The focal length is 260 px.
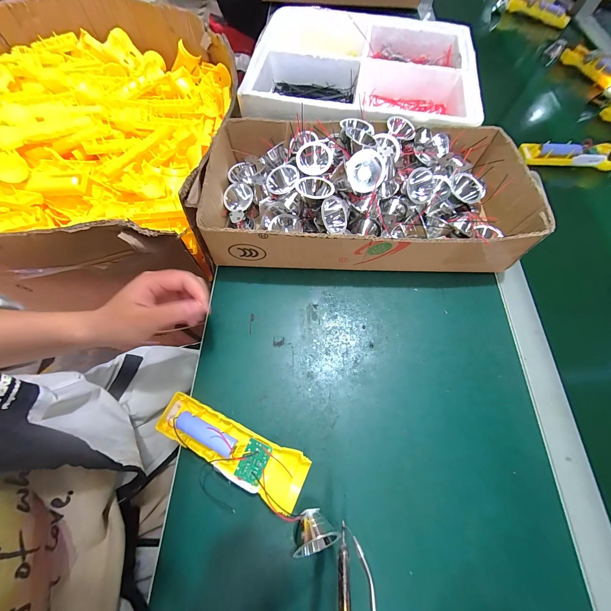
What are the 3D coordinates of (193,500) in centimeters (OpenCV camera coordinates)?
(-11.3, 19.7, 26.6)

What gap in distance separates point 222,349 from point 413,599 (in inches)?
12.14

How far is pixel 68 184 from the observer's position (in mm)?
450

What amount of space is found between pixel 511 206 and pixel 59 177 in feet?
2.36

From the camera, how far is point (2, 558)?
161 millimetres

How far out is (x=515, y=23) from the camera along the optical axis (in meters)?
0.72

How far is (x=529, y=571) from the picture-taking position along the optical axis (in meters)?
0.24

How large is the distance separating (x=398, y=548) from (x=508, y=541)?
0.10m

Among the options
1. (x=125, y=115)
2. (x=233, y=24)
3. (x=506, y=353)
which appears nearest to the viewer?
(x=506, y=353)

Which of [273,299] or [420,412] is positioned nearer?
[420,412]

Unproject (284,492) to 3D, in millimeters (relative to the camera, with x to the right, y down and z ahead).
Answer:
(-21, 186, 261)

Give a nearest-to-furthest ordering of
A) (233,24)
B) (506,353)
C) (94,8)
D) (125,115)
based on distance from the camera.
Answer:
1. (506,353)
2. (125,115)
3. (94,8)
4. (233,24)

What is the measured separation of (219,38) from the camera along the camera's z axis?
1.811 feet

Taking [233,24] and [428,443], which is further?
[233,24]

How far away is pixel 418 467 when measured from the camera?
28.7 centimetres

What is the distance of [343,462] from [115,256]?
431mm

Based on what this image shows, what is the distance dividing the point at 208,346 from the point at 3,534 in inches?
8.06

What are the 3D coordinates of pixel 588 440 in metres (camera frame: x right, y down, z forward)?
(0.664, 0.317, 0.618)

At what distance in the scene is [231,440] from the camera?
0.26 metres

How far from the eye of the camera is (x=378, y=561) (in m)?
0.25

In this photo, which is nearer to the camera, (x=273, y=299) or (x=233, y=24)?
(x=273, y=299)

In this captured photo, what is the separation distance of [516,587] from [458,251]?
33.2 centimetres

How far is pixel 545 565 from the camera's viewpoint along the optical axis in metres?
0.24
